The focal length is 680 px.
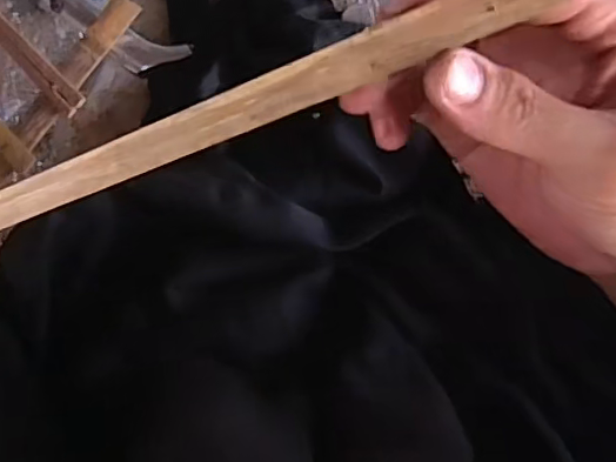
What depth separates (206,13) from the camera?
0.50 meters

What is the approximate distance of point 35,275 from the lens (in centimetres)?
43.3

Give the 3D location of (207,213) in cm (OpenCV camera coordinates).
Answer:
(-6.8, -1.2, 43.8)

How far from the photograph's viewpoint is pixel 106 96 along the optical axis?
1.677ft

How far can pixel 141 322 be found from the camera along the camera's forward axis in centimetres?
44.3

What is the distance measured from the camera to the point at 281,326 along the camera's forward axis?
45.1cm

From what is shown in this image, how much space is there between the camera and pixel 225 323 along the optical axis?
0.45m

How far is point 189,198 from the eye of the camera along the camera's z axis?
0.44 m

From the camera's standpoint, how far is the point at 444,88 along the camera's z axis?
20.8 cm

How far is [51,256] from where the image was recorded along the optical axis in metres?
0.43
